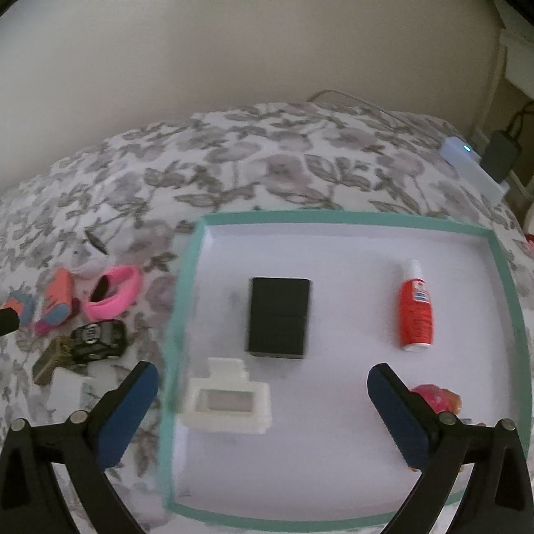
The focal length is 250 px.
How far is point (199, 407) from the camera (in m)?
0.14
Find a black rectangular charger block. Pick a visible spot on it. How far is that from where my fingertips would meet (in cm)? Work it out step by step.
Where the fingertips would meet: at (262, 359), depth ≈ 12.9 cm
Black rectangular charger block: at (279, 316), depth ≈ 16.0 cm
Forward = object depth − fingertip depth = 16.0 − 12.9 = 3.1 cm
Right of the fingertips ≈ 1.1 cm
Down from the fingertips ≈ -1.9 cm
Distance = √(forward² + right² + down²) = √(3.1² + 1.1² + (-1.9)²) = 3.8 cm
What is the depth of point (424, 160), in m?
0.25
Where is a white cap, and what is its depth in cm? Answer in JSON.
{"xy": [412, 270], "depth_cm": 17.3}
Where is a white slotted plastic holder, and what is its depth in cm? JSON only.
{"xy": [228, 403], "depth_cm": 14.4}
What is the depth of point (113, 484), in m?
0.14
